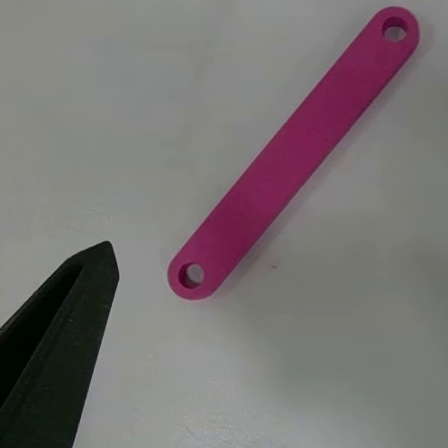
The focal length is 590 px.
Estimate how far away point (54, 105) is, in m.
0.22
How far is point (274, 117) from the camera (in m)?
0.21
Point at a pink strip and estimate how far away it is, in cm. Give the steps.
Pixel: (374, 58)
Edge pixels: (177, 294), (411, 12)
Apparent size = sqrt((411 - 177)^2 + (294 - 12)^2) = 366 px
Actual size: about 12.8 cm
Depth = focal length * actual size / apparent size = 590 * 12.8 / 366 = 20.6 cm
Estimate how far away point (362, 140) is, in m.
0.21
